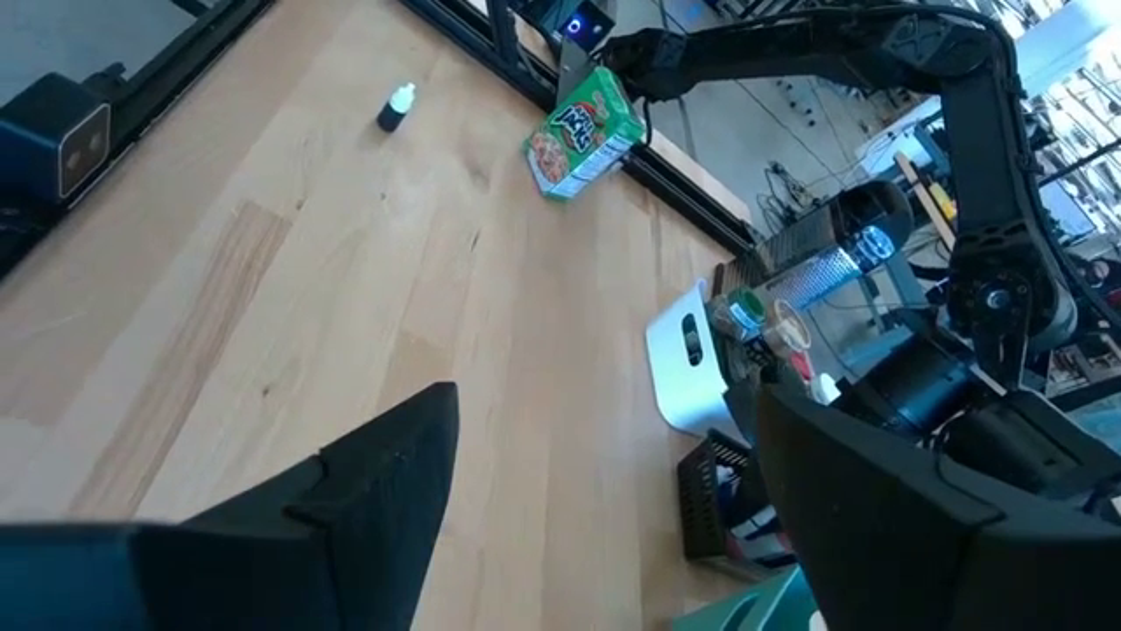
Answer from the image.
Estimate the physical length of the green cereal box at (589, 132) from the picture.
=> Probably 12.6cm.
